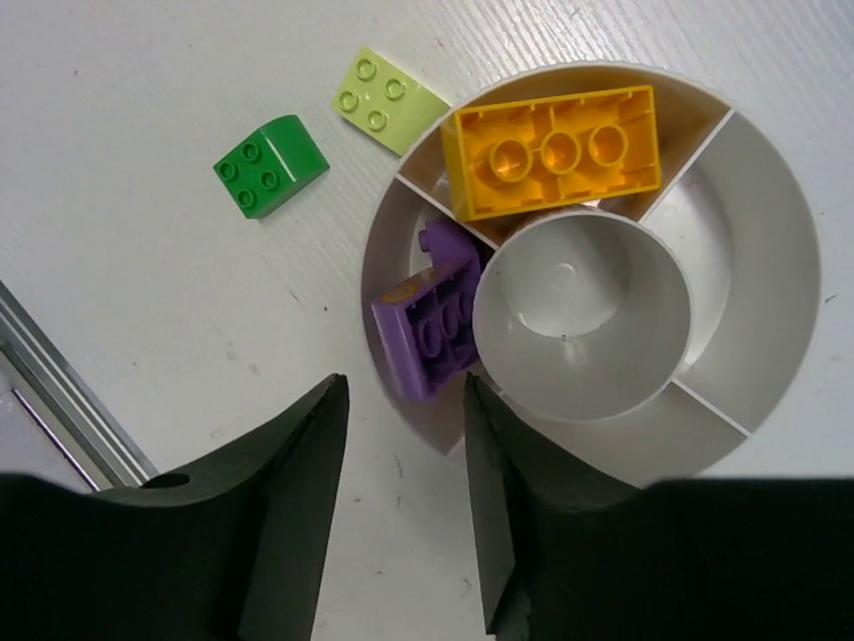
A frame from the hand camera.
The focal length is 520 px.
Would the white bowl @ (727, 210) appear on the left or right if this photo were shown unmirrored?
right
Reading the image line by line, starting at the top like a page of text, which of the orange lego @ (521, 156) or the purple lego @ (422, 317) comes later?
the purple lego
